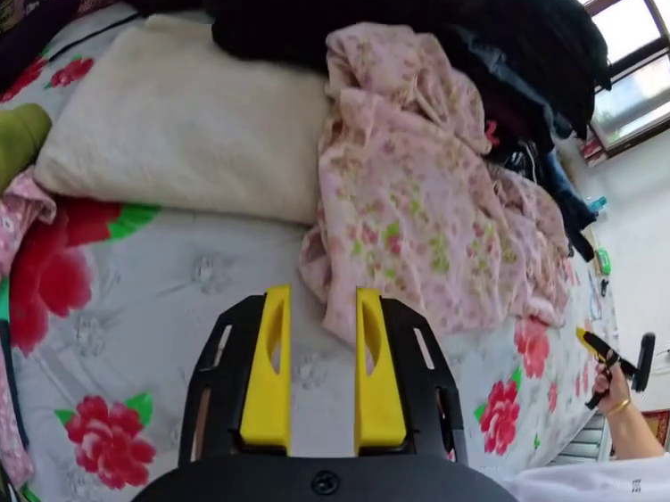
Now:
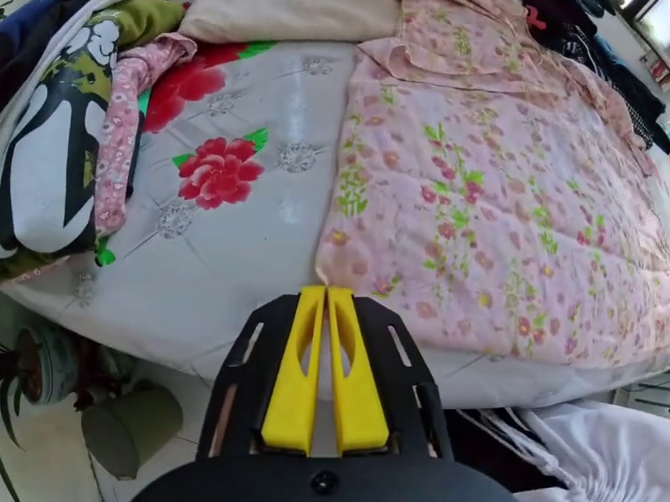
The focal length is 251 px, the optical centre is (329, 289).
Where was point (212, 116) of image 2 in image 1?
[83, 356]
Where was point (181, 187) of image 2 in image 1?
[77, 455]
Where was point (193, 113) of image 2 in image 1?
[60, 342]
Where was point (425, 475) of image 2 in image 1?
on the gripper
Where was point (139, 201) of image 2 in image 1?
[40, 454]
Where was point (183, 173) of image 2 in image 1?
[72, 436]
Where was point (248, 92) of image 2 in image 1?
[120, 320]
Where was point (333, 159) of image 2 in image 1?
hidden
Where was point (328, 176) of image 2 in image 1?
hidden
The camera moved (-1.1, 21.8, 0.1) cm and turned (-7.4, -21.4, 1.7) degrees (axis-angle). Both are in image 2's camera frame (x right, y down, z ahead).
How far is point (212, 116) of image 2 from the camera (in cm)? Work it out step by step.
In image 1: (83, 356)
Lens distortion: too large to triangulate
Estimated depth ≈ 21.0 cm
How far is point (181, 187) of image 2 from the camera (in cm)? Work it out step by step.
In image 1: (77, 455)
Lens distortion: too large to triangulate
Estimated depth ≈ 19.8 cm
